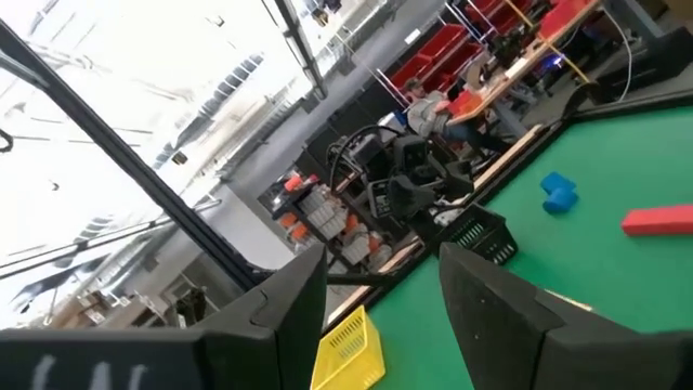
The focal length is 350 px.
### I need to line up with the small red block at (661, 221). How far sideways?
right 0.283 metres

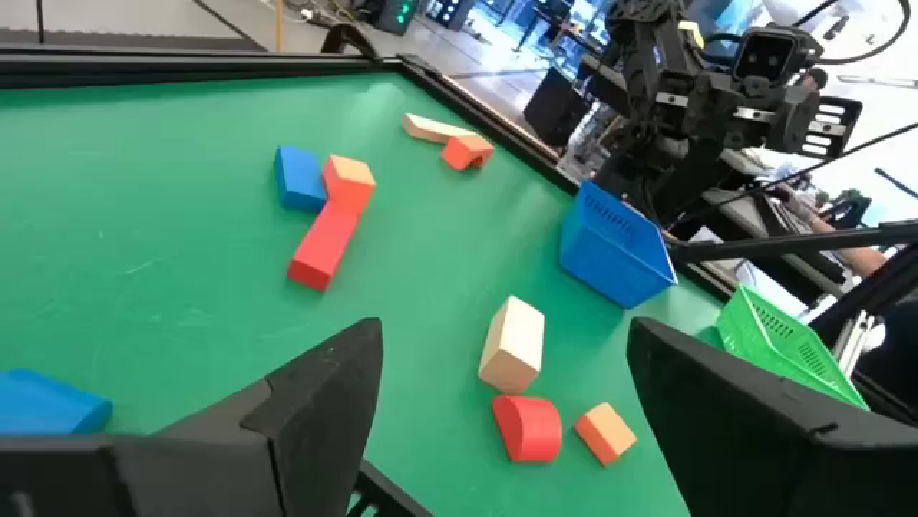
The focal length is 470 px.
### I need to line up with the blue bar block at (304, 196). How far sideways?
left 0.123 metres

